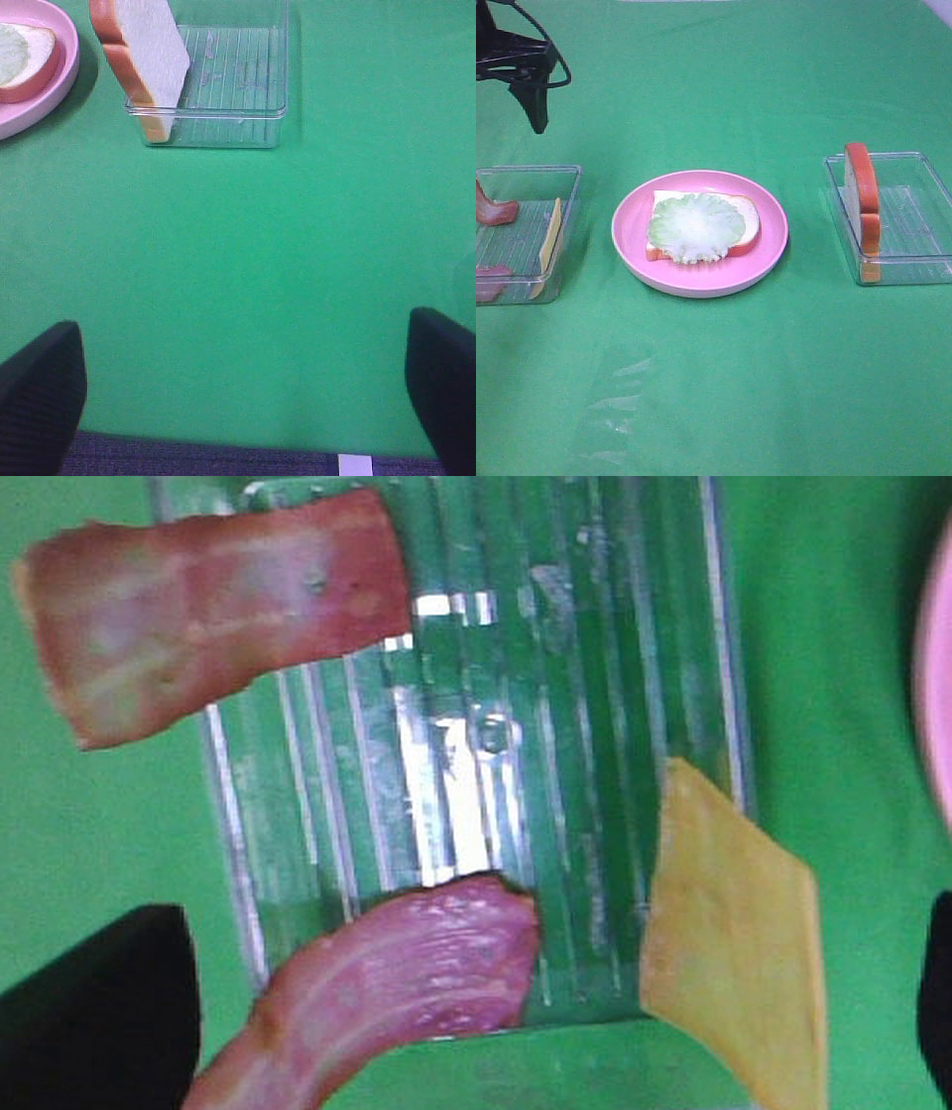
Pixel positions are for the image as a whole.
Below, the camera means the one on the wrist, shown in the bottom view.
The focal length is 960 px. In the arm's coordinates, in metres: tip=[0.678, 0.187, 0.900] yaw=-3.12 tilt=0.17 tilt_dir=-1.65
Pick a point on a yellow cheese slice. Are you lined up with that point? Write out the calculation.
Yellow cheese slice: pixel (737, 971)
Going straight down, the gripper lands at: (536, 710)
Offset right in the image: about 0.055 m
Offset up in the image: about -0.062 m
Image right, in the arm's axes = (cos(yaw), sin(yaw)) = (cos(-3.12), sin(-3.12)) = (-1.000, -0.022)
Image up, in the arm's axes = (-sin(yaw), cos(yaw)) = (0.022, -1.000)
Move = offset right * image right + offset up * image up = 0.055 * (-1.000, -0.022) + (-0.062) * (0.022, -1.000) = (-0.056, 0.061) m
Target = tip + move = (0.678, 0.187) + (-0.056, 0.061) = (0.622, 0.248) m
Length of the move = sqrt((-0.056)^2 + 0.061^2) = 0.083 m
Lined up (within 0.02 m)? 0.083 >= 0.02, so no
